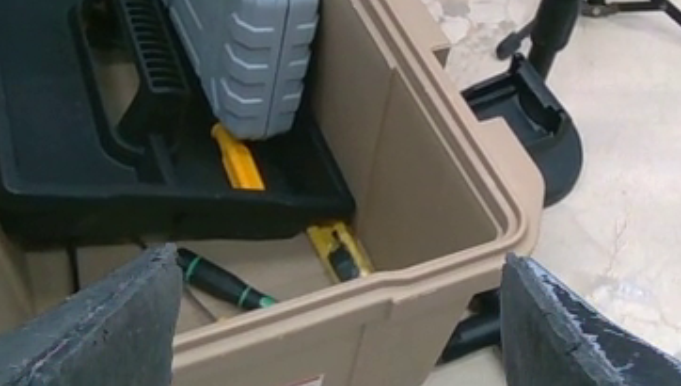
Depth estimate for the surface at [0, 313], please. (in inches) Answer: 14.1 in
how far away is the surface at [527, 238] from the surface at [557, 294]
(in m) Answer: 0.212 m
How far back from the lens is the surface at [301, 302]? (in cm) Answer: 29.9 cm
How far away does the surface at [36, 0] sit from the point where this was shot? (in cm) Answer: 53.8 cm
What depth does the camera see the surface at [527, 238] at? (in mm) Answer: 326 mm
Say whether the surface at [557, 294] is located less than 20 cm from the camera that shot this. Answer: Yep
